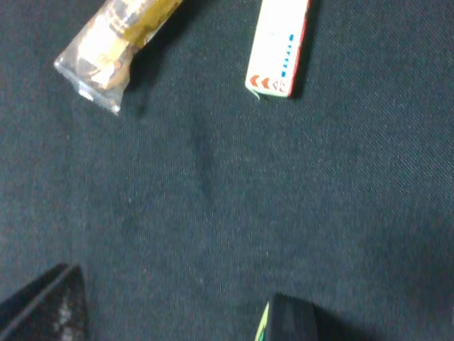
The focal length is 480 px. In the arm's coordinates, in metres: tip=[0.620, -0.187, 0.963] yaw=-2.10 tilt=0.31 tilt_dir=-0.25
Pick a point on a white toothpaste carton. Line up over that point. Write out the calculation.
White toothpaste carton: at (282, 16)
Spot straight below the gripper: (277, 178)
Gap right in the picture ≈ 0.002 m
Gap up in the picture ≈ 0.105 m
Picture right, in the arm's axes = (cos(yaw), sin(yaw)) = (cos(-2.10), sin(-2.10)) = (-0.505, -0.863)
Picture up, in the arm's axes = (-sin(yaw), cos(yaw)) = (0.863, -0.505)
Move = gap right * picture right + gap up * picture up = 0.002 * (-0.505, -0.863) + 0.105 * (0.863, -0.505) = (0.090, -0.055) m
Goal = tip + move = (0.620, -0.187) + (0.090, -0.055) = (0.710, -0.242) m
Distance to move = sqrt(0.090^2 + (-0.055)^2) = 0.105 m
Already lined up (within 0.02 m)? 0.105 >= 0.02, so no
